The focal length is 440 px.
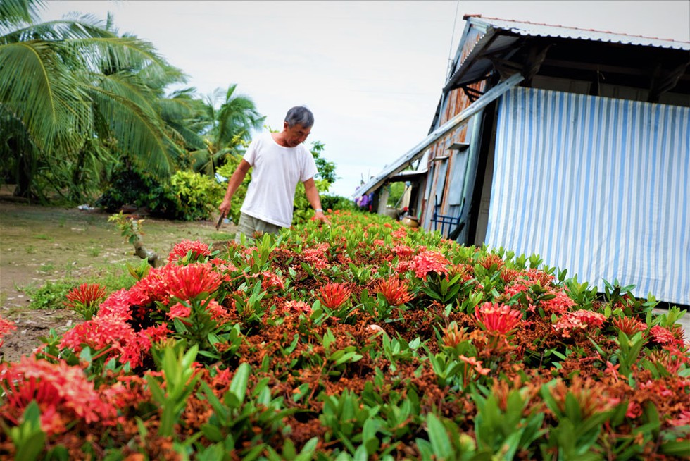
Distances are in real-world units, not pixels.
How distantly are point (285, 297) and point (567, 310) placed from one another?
111 centimetres

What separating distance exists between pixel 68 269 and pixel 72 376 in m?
6.92

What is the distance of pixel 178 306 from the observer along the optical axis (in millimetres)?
1199

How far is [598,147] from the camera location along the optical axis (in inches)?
246

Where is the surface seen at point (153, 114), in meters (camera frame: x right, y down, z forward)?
(-5.46, -3.31, 12.70)

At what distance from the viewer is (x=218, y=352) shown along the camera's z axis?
119cm

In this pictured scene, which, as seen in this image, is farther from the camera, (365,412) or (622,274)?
(622,274)

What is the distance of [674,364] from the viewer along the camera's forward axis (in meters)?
1.32

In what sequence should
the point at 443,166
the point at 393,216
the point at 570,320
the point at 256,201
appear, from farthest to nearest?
the point at 393,216, the point at 443,166, the point at 256,201, the point at 570,320

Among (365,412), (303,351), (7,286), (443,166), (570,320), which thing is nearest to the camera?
(365,412)

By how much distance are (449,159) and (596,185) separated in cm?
453

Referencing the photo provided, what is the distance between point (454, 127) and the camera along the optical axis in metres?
6.51

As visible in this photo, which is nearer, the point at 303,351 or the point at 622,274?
the point at 303,351

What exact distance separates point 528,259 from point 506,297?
112 centimetres

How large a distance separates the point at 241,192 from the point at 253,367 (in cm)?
887

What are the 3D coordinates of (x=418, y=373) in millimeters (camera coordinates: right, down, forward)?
(184, 357, 1114)

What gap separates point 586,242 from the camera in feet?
20.3

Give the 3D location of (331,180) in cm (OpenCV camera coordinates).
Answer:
(-34, -131, 1173)

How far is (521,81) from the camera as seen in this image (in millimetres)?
6168

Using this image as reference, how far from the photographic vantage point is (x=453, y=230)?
8.17 m

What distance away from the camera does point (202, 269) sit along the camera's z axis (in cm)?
129

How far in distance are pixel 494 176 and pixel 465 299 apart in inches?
193

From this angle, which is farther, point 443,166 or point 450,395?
point 443,166
